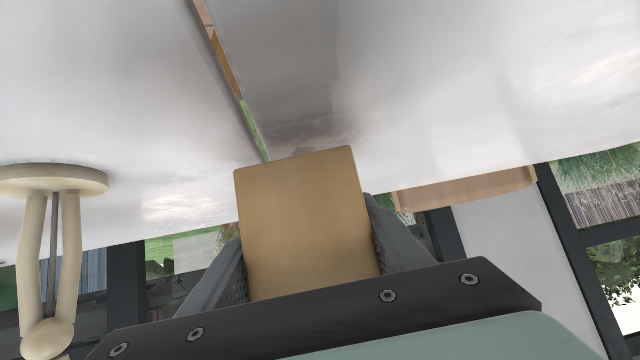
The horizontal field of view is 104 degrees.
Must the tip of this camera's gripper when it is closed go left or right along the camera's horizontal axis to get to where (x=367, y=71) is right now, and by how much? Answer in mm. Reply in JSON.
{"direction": "right", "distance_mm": 28}

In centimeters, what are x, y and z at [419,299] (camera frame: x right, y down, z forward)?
(2.4, 2.9, 6.0)

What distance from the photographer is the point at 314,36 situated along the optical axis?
0.091 metres

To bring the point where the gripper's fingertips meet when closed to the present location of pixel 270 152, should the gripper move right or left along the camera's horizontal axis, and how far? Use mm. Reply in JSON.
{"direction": "left", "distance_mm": 32}

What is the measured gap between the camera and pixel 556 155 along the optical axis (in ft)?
1.769

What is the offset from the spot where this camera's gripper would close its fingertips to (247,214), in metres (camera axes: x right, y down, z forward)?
(-0.032, -0.011, -0.055)

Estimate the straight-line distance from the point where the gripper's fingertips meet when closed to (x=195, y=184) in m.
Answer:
0.121

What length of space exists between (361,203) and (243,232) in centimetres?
6.1

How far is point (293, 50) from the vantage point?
95 millimetres

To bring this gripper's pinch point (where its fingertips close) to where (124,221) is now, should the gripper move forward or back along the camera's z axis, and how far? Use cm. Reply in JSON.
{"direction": "forward", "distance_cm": 13.4}

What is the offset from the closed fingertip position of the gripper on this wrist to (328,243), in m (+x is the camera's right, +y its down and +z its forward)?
(0.010, 0.002, -0.061)

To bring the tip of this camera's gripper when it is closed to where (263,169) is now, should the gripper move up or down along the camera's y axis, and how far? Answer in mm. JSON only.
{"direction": "up", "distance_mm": 34}

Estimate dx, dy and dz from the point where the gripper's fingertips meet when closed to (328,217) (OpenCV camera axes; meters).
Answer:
(0.010, -0.010, -0.059)

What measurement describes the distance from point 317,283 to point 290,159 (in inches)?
2.50

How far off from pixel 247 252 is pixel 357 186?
0.211 feet

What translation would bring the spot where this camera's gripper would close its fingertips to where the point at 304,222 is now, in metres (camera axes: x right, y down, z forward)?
(-0.002, -0.007, -0.058)

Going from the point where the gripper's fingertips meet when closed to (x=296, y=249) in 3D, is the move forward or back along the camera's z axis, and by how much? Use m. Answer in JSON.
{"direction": "back", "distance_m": 0.061}

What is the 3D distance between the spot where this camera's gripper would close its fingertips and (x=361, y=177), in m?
0.181

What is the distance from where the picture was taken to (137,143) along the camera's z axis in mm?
139

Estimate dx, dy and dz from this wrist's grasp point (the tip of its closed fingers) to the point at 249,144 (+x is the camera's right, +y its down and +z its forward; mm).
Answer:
(-42, -53, -14)
